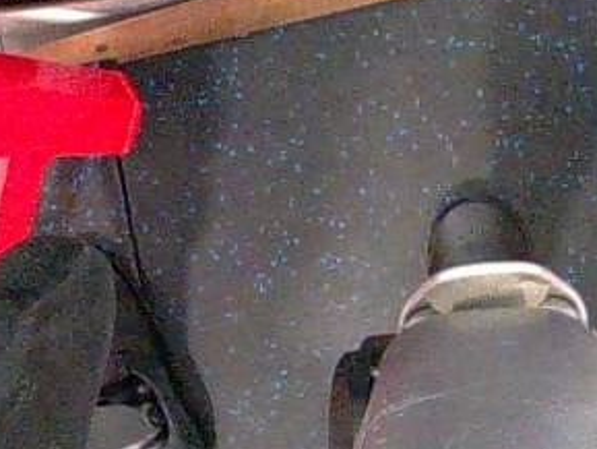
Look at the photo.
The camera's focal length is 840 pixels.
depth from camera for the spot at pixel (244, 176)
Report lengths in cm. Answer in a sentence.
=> The distance from the camera to the spot at pixel (244, 176) is 61.0 cm.
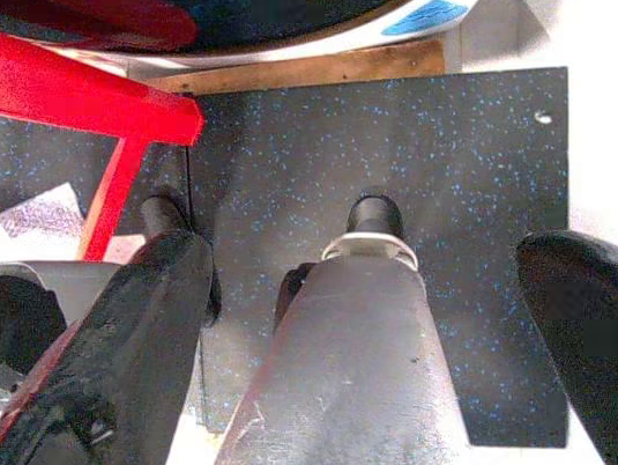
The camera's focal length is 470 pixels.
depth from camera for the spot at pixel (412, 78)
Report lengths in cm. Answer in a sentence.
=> The distance from the camera to the spot at pixel (412, 78) is 57.4 cm.
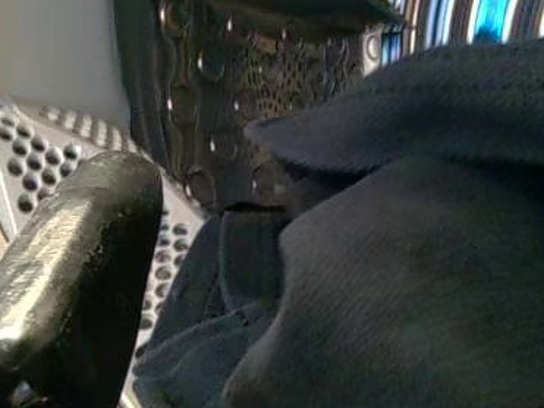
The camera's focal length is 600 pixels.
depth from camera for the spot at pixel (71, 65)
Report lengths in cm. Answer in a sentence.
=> The distance from the camera to the spot at pixel (71, 65) is 24.1 cm.
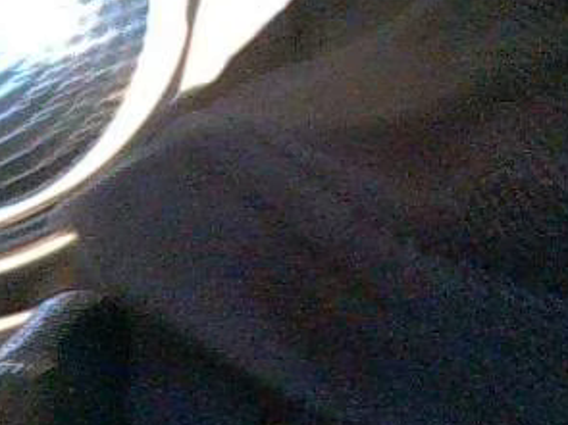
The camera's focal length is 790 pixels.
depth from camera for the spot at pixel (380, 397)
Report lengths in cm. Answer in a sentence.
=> The distance from the camera to the spot at pixel (380, 397) is 6.0 cm.
